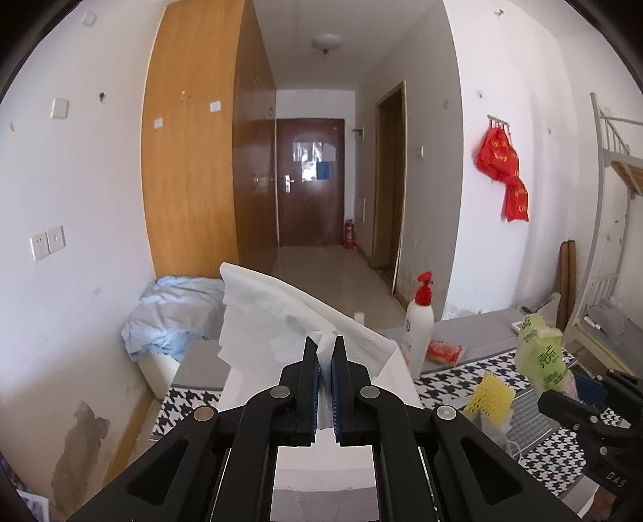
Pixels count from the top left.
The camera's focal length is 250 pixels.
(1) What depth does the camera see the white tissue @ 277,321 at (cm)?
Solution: ~13.1 centimeters
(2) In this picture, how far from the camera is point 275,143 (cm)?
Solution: ~327.0 centimeters
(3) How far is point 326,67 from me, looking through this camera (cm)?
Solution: ~221.3 centimeters
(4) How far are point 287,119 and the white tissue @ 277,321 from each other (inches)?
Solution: ~153.6 inches
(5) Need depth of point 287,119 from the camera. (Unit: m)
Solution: ~3.138 meters
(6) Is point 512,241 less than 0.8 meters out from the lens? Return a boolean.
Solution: false
